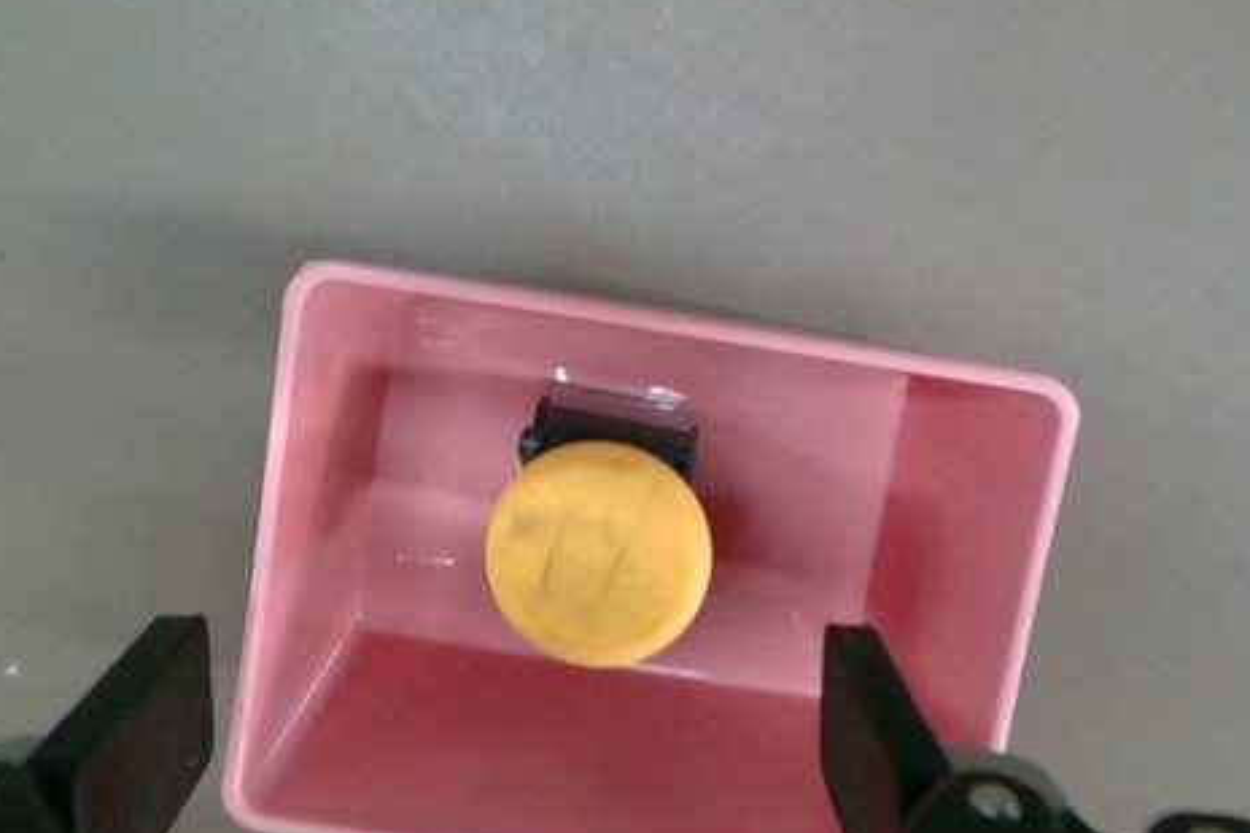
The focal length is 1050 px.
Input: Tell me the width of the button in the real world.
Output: 3.9 centimeters.
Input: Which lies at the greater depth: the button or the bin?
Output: The bin.
